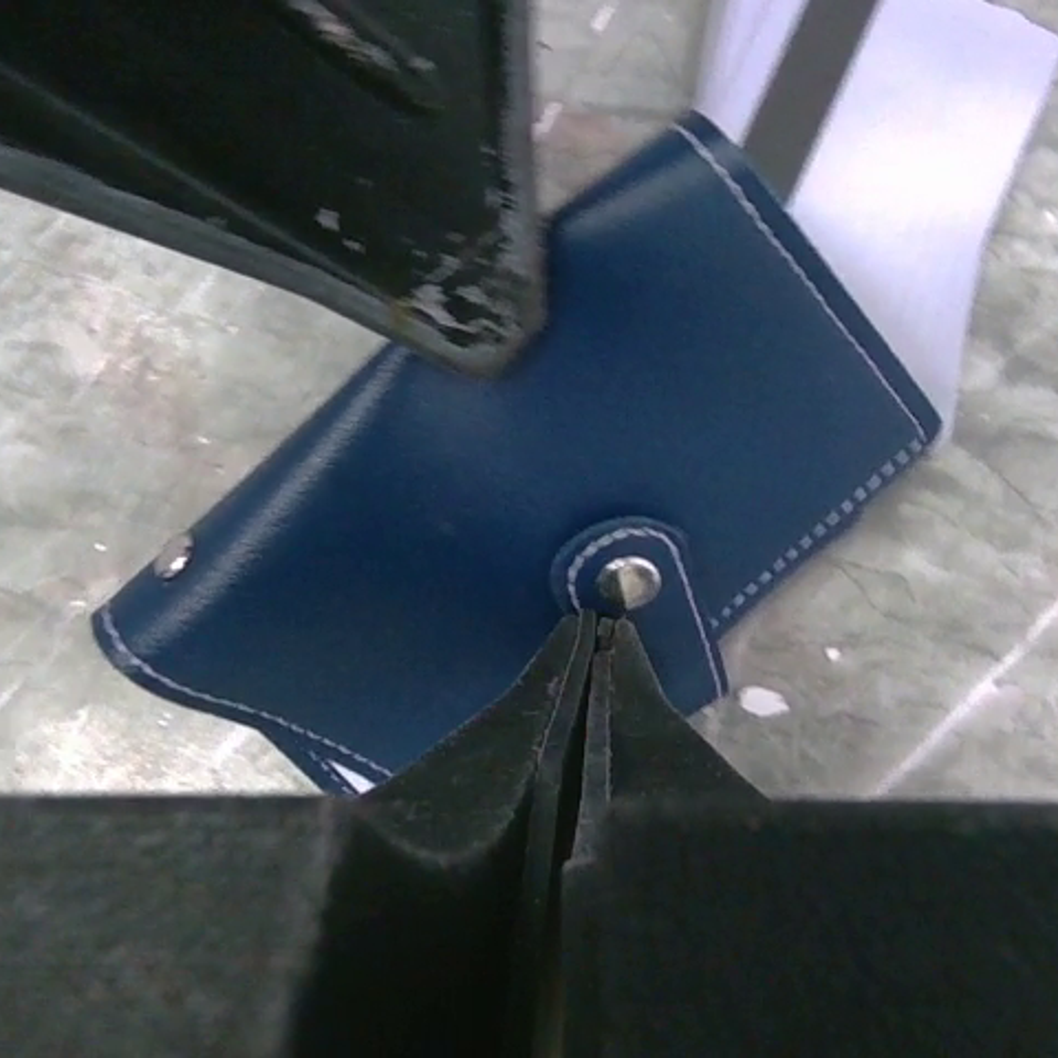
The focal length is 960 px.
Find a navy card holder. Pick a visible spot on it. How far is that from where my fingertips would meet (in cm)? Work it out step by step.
Where the fingertips would meet: pixel (595, 645), depth ~ 14.9 cm
Navy card holder: pixel (702, 417), depth ~ 13.5 cm
Forward = object depth - fingertip depth = 13.5 - 14.9 = -1.4 cm
Right of the fingertips ~ 1.6 cm
Down from the fingertips ~ -3.4 cm
Straight-line distance = sqrt(forward**2 + right**2 + down**2) = sqrt((-1.4)**2 + 1.6**2 + (-3.4)**2) = 4.0 cm
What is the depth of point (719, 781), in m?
0.084
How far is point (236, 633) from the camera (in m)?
0.131
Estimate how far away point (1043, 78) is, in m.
0.177
